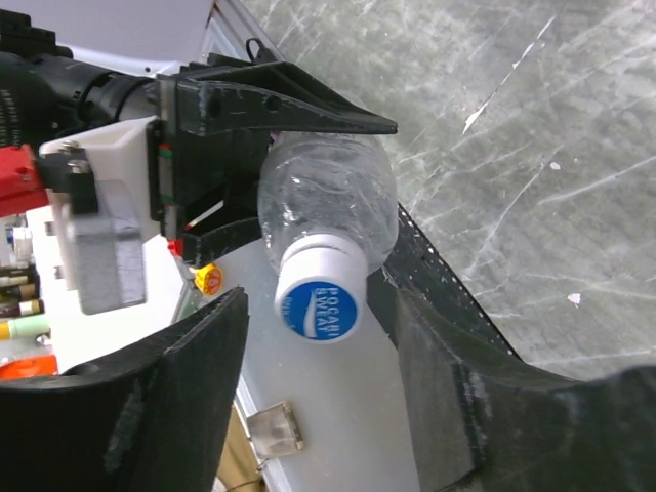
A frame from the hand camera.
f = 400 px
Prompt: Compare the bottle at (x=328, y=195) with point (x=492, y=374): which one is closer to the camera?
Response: point (x=492, y=374)

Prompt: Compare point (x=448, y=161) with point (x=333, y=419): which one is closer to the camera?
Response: point (x=448, y=161)

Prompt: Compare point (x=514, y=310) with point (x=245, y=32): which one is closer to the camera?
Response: point (x=514, y=310)

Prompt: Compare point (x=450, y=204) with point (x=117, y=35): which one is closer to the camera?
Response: point (x=450, y=204)

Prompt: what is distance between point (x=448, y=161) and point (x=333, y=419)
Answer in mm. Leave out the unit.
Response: 387

